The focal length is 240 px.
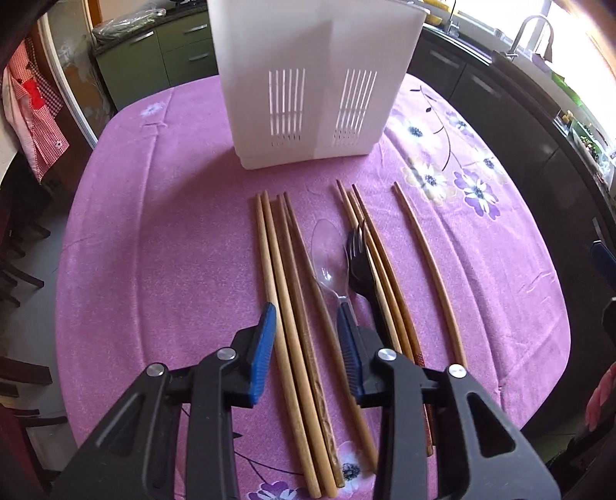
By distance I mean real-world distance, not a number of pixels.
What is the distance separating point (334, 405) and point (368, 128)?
0.721 feet

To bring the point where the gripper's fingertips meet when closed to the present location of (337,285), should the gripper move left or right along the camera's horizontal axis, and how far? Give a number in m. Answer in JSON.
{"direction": "right", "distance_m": 0.023}

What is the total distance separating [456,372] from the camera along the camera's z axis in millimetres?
62

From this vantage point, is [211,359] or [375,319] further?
[375,319]

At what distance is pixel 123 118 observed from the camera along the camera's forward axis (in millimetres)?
248

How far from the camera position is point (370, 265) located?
0.164 metres

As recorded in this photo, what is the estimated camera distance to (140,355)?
0.429 ft

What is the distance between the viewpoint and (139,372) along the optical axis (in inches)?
4.93

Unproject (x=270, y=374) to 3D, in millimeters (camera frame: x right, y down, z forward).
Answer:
(-23, 78, 137)

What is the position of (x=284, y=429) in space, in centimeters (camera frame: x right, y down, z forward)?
(-1.4, 11.4, 12.1)

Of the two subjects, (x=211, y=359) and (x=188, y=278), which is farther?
(x=188, y=278)

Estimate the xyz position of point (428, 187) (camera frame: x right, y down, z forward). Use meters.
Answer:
(0.123, -0.065, 0.209)

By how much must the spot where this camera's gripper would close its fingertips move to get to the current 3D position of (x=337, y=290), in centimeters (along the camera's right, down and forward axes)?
(2.2, -0.9, 3.0)

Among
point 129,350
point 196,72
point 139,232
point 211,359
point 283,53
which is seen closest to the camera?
point 211,359

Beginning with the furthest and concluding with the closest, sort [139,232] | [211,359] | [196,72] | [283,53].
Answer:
[196,72] > [139,232] > [283,53] > [211,359]

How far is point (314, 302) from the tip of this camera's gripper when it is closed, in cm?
2.8

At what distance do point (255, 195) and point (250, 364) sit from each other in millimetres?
147

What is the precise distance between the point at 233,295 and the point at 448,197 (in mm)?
221

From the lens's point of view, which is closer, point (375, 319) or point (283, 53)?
point (283, 53)

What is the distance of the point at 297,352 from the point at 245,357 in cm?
7.0

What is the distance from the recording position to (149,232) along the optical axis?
0.561 feet

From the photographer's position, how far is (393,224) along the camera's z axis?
188 millimetres

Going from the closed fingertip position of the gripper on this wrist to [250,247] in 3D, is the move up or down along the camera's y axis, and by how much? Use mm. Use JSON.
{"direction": "up", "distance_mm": 39}

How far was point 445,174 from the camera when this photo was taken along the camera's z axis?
0.728 ft

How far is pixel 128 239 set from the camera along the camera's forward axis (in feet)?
0.547

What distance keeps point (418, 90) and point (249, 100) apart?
13.98 inches

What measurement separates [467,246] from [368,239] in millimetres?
104
